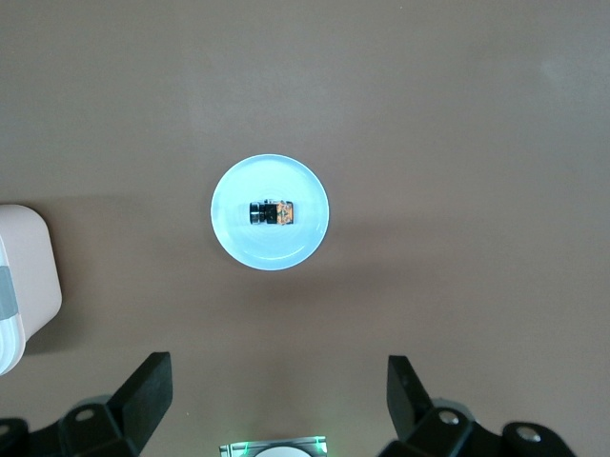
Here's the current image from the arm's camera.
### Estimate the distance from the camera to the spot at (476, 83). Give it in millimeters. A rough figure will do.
573

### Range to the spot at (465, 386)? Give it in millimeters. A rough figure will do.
679

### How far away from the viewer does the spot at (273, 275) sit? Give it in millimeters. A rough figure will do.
619

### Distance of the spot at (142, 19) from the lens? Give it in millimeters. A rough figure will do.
531

